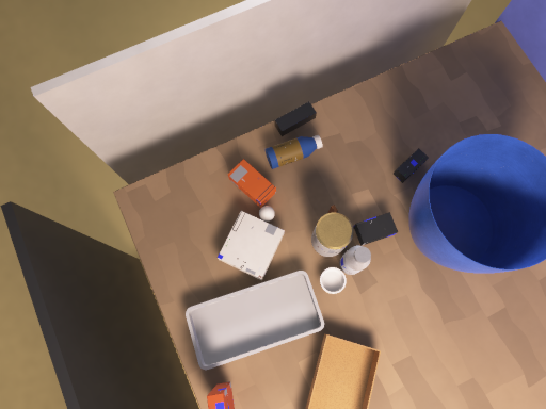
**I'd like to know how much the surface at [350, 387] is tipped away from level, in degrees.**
0

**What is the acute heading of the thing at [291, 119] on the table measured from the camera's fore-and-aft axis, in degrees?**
60

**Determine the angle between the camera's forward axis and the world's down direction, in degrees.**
15

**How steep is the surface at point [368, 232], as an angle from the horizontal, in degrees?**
0

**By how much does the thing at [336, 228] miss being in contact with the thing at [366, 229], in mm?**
27

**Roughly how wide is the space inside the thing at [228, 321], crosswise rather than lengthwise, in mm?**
114

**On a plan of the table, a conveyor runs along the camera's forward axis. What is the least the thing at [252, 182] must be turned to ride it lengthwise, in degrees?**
46

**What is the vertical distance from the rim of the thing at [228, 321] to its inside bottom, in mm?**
28

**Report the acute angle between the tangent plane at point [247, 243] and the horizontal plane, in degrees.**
0

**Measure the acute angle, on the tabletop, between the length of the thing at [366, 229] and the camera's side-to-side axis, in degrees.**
19

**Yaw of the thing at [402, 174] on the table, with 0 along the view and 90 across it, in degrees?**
48

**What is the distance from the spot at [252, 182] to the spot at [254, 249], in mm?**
148

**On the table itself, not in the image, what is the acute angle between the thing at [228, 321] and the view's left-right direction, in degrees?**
18

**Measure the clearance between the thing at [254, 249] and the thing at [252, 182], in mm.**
31

